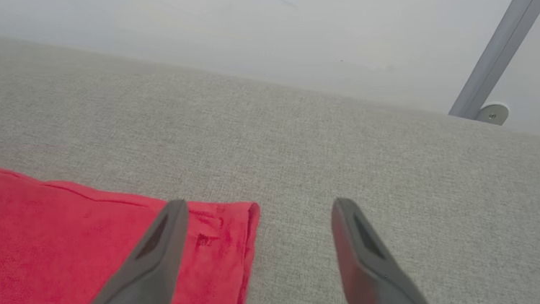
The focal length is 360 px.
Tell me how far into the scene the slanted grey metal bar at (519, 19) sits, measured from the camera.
approx. 47.3 cm
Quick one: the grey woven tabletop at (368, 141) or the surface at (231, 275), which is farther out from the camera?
the grey woven tabletop at (368, 141)
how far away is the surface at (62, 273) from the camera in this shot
approx. 18.8 cm
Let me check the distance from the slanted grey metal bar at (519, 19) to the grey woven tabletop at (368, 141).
approx. 34.1 cm
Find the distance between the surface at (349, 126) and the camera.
approx. 31.6 cm
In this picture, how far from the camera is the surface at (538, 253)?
approx. 24.2 cm
